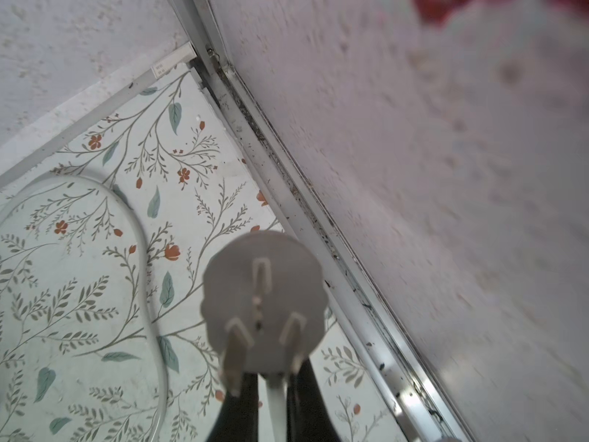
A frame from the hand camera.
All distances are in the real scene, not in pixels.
Going straight from pixel (279, 156) to pixel (518, 271) covers 0.246 m.
The range from the camera to pixel (176, 43) is 0.282 m.
The direct distance between pixel (90, 199) and pixel (176, 43) works out to 0.197 m.
The Euclidean distance from pixel (134, 307) to pixel (326, 205) measures 0.222 m.
In this image, the depth of pixel (391, 374) is roughly 0.271 m.
Judging by eye, pixel (279, 156) is 0.298 m from the camera.
